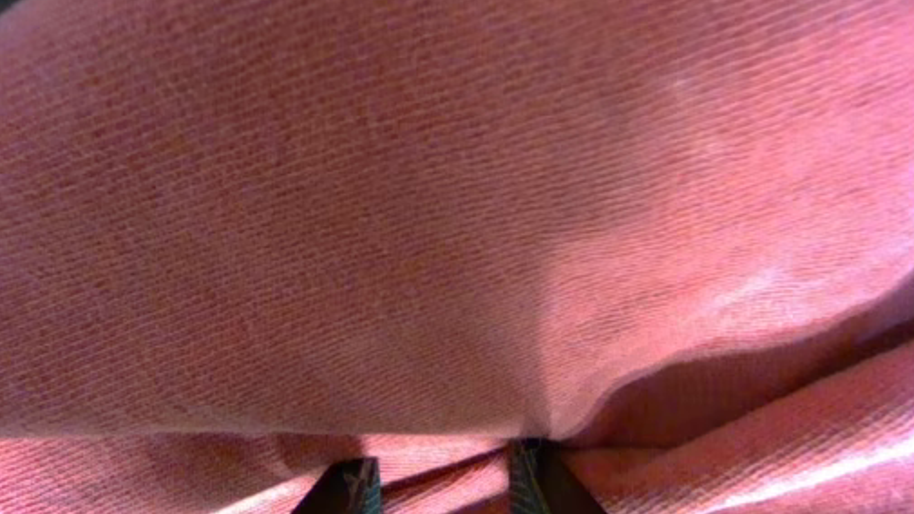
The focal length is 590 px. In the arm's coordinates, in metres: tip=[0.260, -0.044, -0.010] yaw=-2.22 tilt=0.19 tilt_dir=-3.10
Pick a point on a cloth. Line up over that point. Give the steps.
Cloth: pixel (402, 203)
Going straight down, the gripper lands at: (438, 480)
Gap right in the picture ≈ -0.004 m
Gap up in the picture ≈ 0.050 m
Picture right, in the arm's axes = (cos(yaw), sin(yaw)) = (cos(-2.22), sin(-2.22)) = (-0.605, -0.797)
Picture up, in the arm's axes = (-sin(yaw), cos(yaw)) = (0.797, -0.605)
Move = gap right × picture right + gap up × picture up = -0.004 × (-0.605, -0.797) + 0.050 × (0.797, -0.605) = (0.042, -0.027) m
New position = tip + move = (0.260, -0.044) + (0.042, -0.027) = (0.302, -0.071) m
Distance to move = √(0.042² + (-0.027)²) = 0.050 m
Lined up before the move (within 0.02 m)? 0.050 ≥ 0.02, so no
